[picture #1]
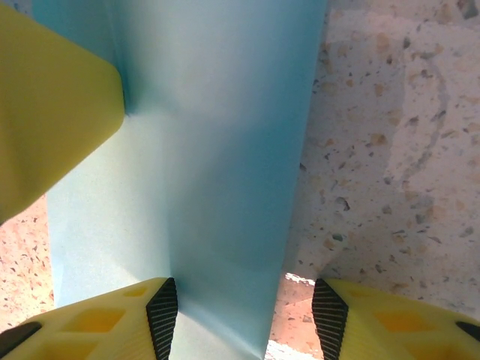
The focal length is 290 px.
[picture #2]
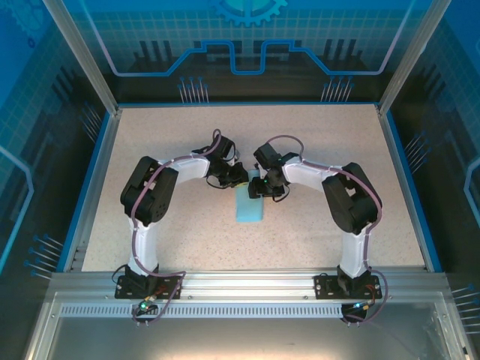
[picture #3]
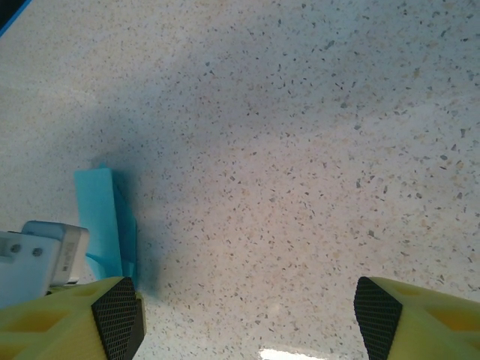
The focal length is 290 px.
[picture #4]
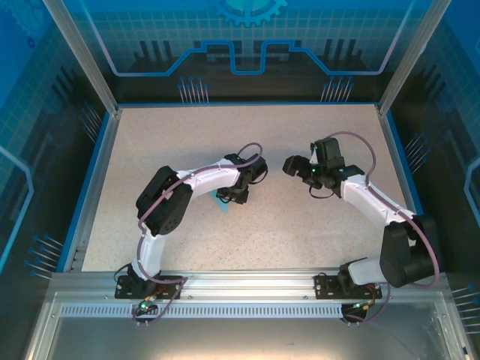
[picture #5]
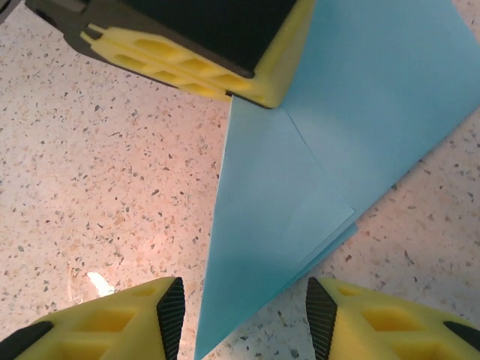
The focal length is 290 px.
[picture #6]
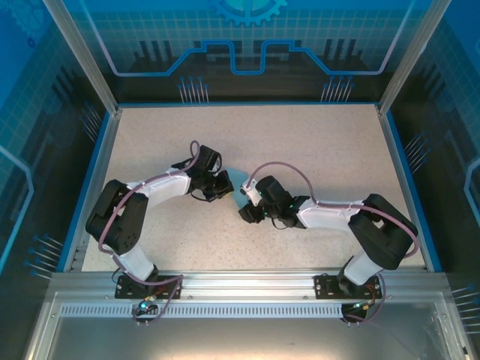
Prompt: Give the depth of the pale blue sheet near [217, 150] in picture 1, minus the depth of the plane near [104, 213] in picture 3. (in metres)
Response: -0.222 m

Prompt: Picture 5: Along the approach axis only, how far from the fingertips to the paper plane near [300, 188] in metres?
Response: 0.052 m

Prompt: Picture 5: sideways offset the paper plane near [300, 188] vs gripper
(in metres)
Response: right 0.026 m

